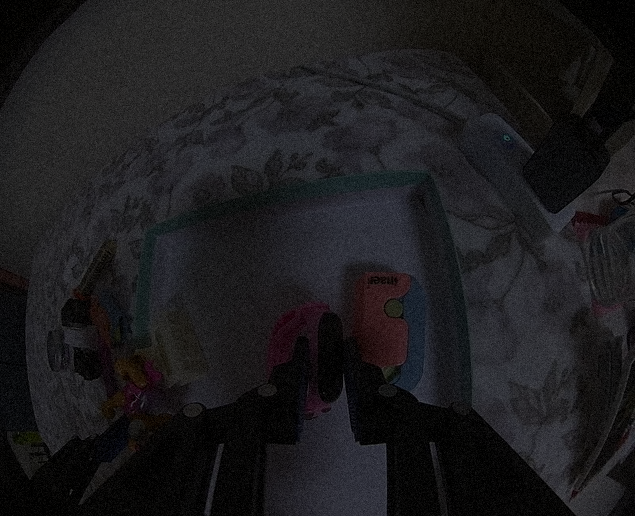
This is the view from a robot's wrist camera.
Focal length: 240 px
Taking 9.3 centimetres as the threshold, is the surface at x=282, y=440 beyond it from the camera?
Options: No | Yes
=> No
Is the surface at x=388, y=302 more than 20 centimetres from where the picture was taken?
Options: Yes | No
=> No
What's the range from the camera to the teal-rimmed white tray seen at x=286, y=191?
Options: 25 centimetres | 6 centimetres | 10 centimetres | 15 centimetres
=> 15 centimetres
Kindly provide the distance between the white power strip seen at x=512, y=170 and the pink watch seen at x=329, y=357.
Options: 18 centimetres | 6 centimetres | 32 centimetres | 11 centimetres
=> 18 centimetres
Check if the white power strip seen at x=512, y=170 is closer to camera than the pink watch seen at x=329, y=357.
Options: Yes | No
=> No
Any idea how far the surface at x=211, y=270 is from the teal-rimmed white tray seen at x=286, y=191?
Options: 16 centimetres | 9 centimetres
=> 9 centimetres
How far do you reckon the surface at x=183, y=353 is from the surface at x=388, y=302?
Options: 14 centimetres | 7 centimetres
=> 14 centimetres
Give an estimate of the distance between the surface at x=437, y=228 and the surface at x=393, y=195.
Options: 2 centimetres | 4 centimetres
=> 4 centimetres
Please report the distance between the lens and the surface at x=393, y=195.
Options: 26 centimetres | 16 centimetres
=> 16 centimetres
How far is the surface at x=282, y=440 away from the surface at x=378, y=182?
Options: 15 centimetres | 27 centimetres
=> 15 centimetres
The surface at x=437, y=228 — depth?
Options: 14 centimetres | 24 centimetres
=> 14 centimetres
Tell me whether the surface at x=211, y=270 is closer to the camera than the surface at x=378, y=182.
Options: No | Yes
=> No
